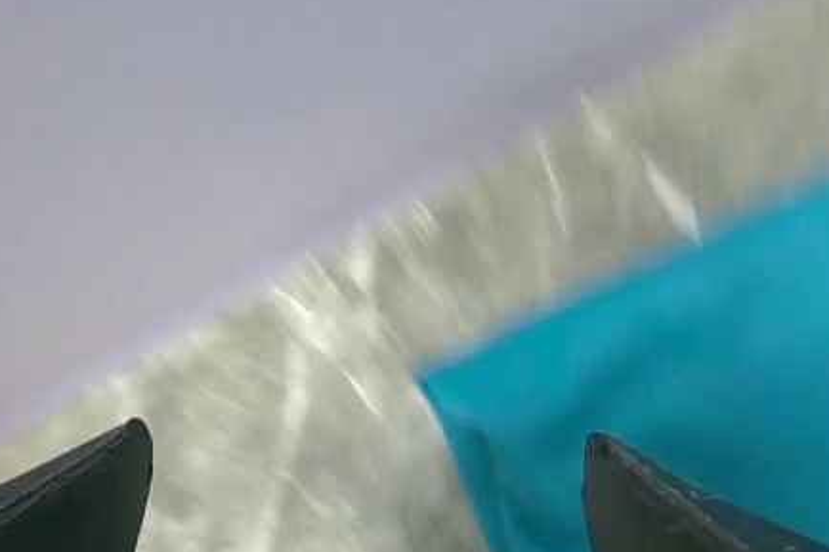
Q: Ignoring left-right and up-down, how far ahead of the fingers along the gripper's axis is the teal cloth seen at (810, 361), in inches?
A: 2.1 in from the fingertips.
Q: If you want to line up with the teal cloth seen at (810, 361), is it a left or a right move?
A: That's right.
